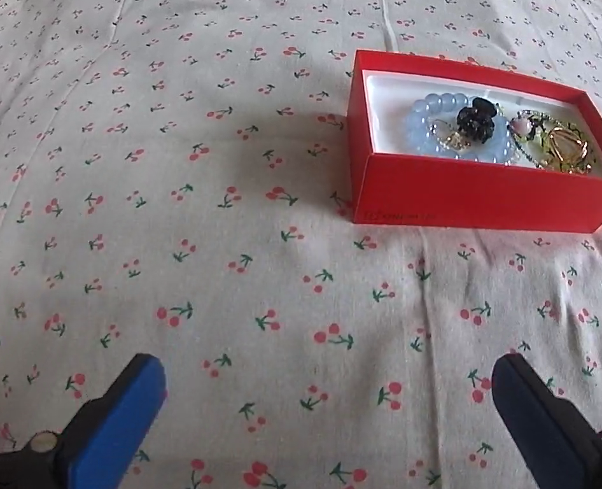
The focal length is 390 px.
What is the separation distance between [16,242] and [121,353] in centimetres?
12.4

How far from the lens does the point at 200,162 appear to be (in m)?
0.236

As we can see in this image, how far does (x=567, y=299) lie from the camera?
190 millimetres

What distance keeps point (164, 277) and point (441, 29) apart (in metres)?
0.338

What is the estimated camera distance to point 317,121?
0.839ft

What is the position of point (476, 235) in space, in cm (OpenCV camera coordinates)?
(10.4, -0.6, 21.6)

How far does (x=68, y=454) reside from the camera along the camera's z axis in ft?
0.197

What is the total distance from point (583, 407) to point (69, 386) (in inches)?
10.64

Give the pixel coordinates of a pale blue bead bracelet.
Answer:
(428,115)

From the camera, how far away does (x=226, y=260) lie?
0.201m

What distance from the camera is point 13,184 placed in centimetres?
24.0

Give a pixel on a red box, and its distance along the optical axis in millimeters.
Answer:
[476, 194], 191 millimeters

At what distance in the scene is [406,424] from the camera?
0.157 m

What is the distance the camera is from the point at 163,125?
25.7 centimetres

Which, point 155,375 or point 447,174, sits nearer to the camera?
point 155,375

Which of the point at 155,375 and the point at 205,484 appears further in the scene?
the point at 205,484

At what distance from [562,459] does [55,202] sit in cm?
28.7

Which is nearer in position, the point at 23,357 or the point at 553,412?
the point at 553,412

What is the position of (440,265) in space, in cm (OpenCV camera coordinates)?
(7.5, 1.1, 20.2)
